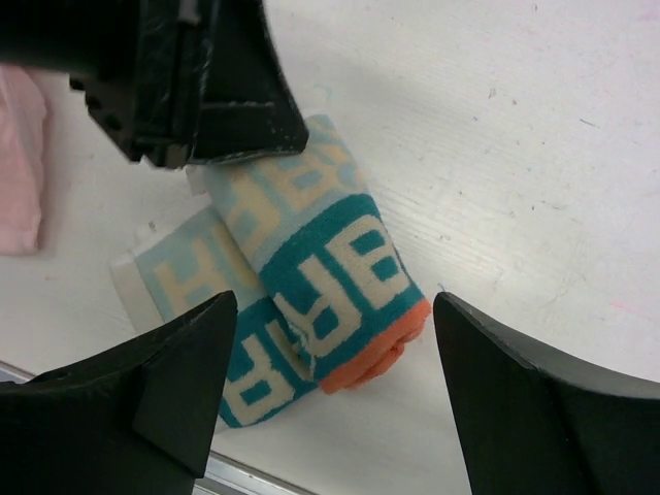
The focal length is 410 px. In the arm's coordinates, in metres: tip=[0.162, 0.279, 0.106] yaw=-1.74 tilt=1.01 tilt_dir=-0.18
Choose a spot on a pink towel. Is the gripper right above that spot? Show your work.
Pink towel: at (22, 98)
Spot straight below the gripper: (334, 303)
Gap right in the image ≈ -0.177 m
Gap up in the image ≈ 0.116 m
Image right, in the arm's axes = (cos(yaw), sin(yaw)) = (cos(-1.74), sin(-1.74)) = (-0.168, -0.986)
Image up, in the arm's axes = (-sin(yaw), cos(yaw)) = (0.986, -0.168)
Move = gap right × image right + gap up × image up = -0.177 × (-0.168, -0.986) + 0.116 × (0.986, -0.168) = (0.144, 0.155) m
Goal = tip + move = (0.162, 0.279) + (0.144, 0.155) = (0.306, 0.434) m
Length of the move = √(0.144² + 0.155²) = 0.212 m
Lined up (within 0.02 m)? 0.212 ≥ 0.02, so no
